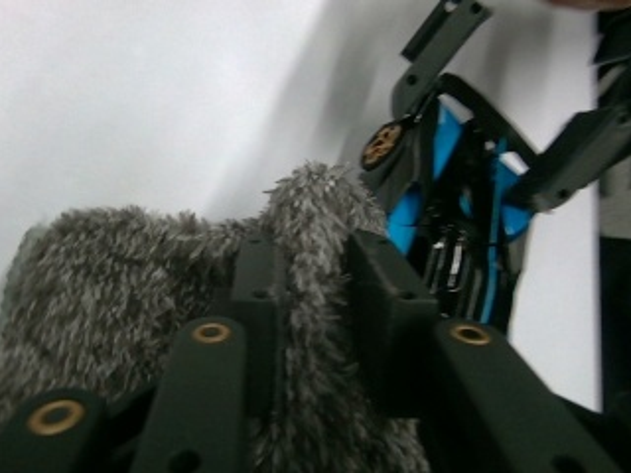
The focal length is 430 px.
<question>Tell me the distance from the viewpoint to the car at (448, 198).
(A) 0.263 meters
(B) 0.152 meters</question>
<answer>B</answer>
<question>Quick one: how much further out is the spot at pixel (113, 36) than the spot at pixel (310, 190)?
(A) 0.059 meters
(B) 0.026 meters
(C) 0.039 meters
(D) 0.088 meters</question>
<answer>A</answer>
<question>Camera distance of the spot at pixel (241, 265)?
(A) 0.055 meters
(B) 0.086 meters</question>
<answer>B</answer>
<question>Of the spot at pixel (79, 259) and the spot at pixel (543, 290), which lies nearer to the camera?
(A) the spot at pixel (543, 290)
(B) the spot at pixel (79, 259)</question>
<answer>B</answer>
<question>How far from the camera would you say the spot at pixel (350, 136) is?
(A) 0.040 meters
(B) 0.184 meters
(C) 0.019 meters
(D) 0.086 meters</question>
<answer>B</answer>
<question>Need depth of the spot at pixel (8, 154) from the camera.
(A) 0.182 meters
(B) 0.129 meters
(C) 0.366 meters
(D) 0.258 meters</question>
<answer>B</answer>
